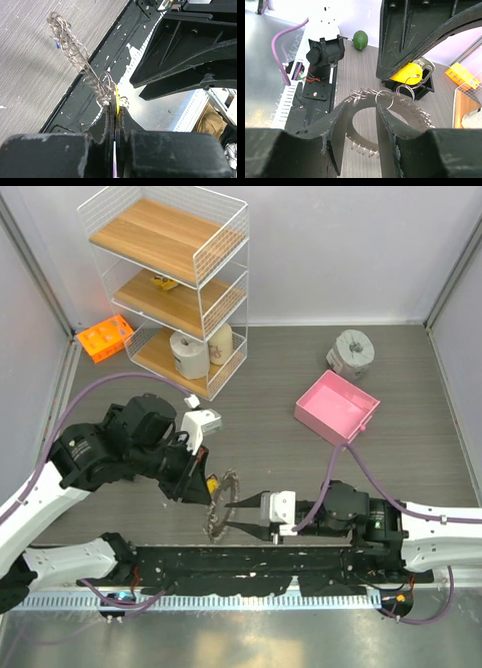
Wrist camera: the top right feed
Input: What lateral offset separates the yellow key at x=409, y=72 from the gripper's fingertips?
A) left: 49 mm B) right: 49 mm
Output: B
